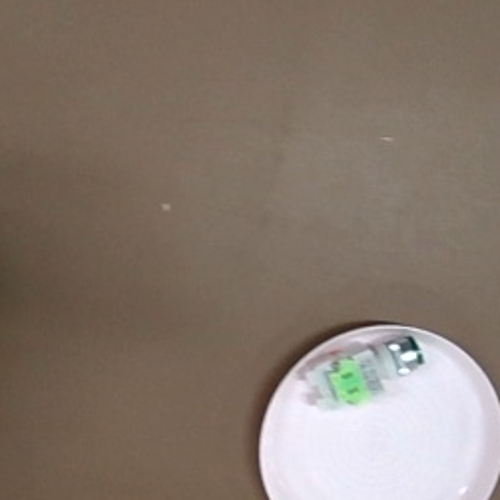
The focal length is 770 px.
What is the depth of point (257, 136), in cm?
55.4
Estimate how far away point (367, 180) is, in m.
0.564
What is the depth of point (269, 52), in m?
0.547
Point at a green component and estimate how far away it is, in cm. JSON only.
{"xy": [345, 377], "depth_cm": 54.9}
